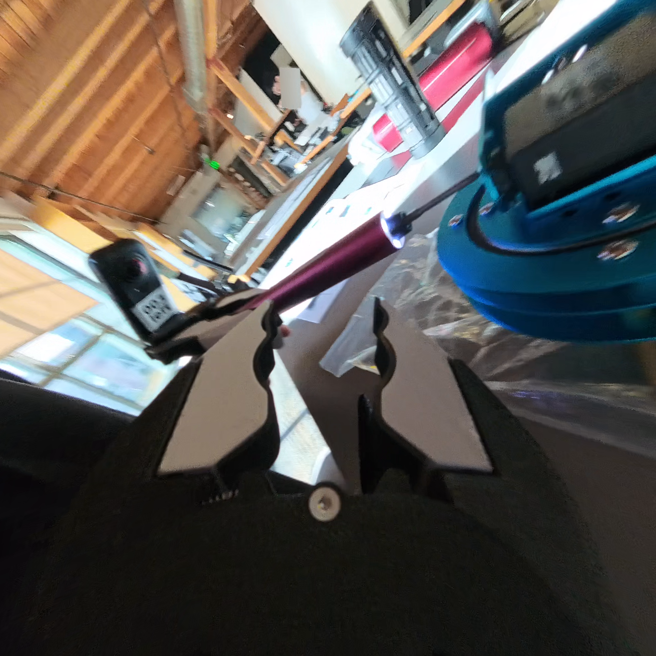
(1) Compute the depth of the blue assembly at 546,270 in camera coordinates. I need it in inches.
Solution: 3.5
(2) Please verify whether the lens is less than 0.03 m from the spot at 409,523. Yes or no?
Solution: no
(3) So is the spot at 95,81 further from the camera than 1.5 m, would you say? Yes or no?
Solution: yes
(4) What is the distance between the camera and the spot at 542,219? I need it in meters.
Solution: 0.099
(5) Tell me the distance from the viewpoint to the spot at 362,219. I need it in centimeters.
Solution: 45.1
